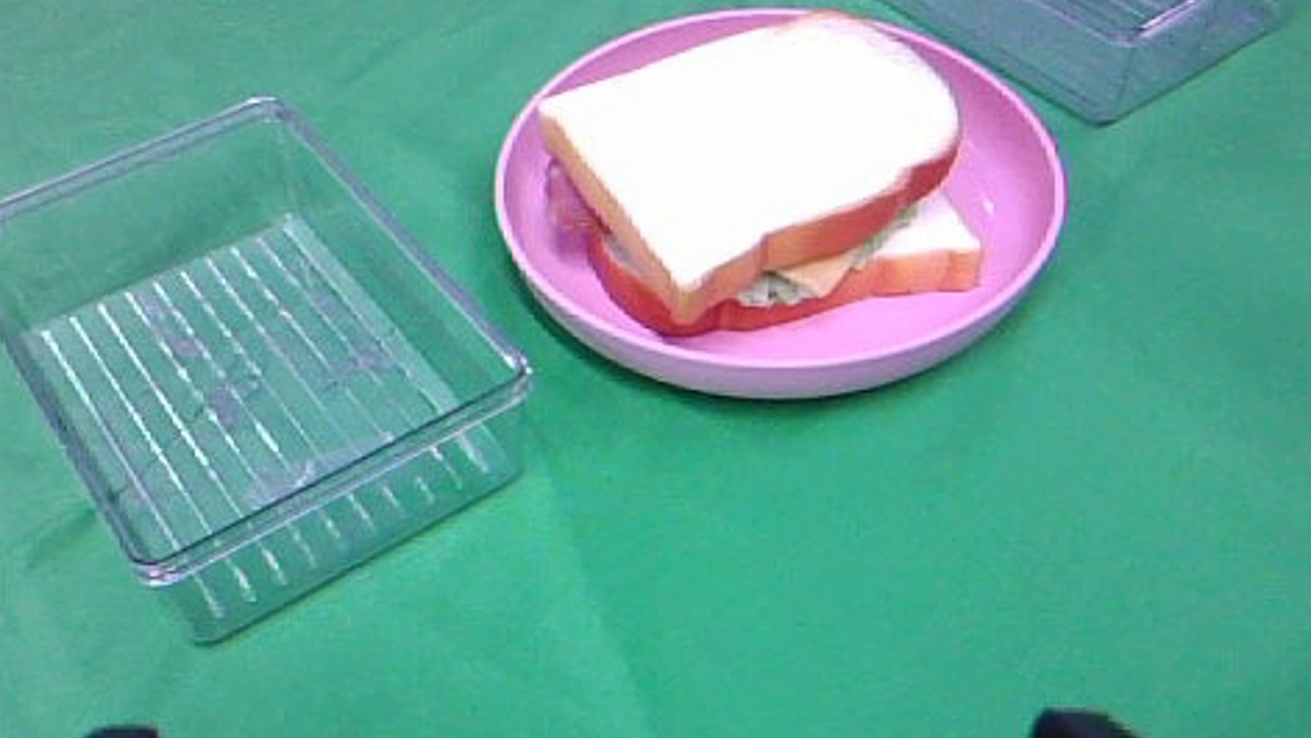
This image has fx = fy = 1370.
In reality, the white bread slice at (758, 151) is 13.7 cm wide.
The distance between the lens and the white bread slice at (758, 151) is 48.6 cm.
